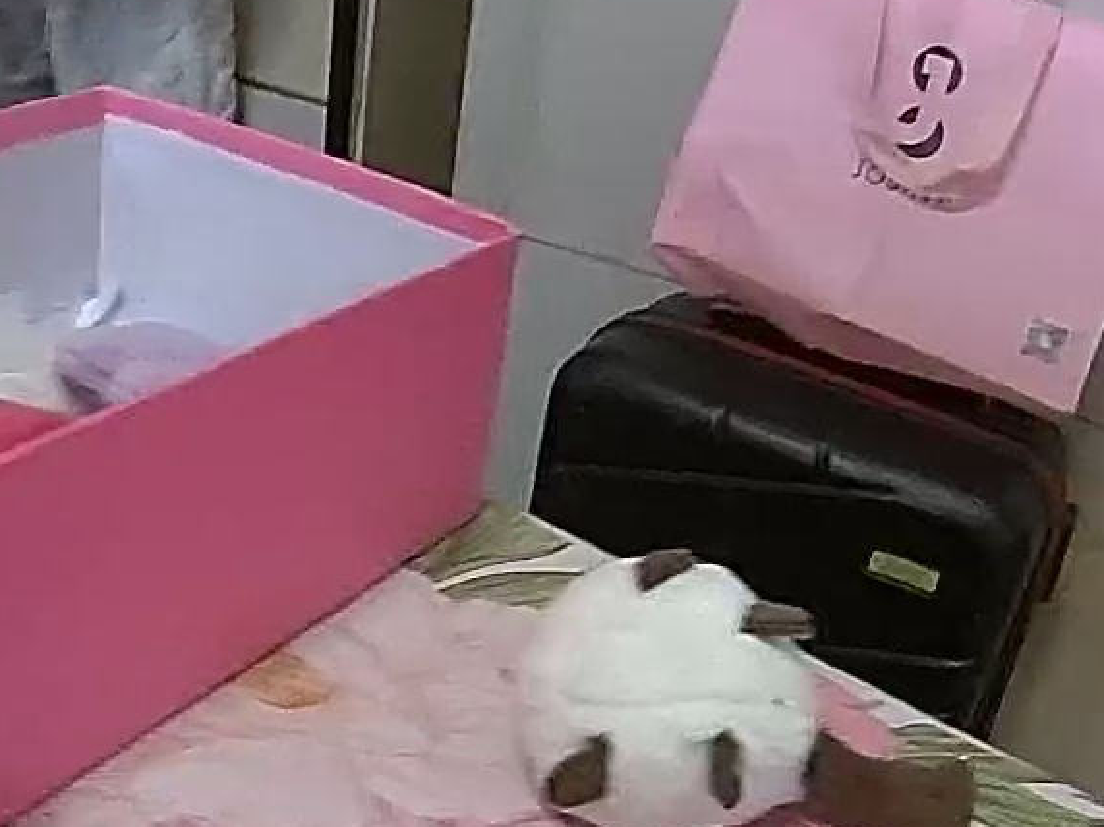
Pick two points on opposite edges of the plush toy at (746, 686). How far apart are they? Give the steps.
Physical size ≈ 6.1 cm
Edges: (745, 823), (748, 589)
Size in the image = √((748 − 745)² + (823 − 589)²) = 234 px
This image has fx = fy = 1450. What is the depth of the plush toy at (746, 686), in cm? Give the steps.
Distance = focal length × physical size ÷ size in the image = 1450 × 6.1 ÷ 234 = 37.8 cm
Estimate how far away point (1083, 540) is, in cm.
101.8
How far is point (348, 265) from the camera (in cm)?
50.5
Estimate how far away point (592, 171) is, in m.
1.120
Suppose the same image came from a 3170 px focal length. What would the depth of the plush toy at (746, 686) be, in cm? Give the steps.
Distance = focal length × physical size ÷ size in the image = 3170 × 6.1 ÷ 234 = 82.6 cm
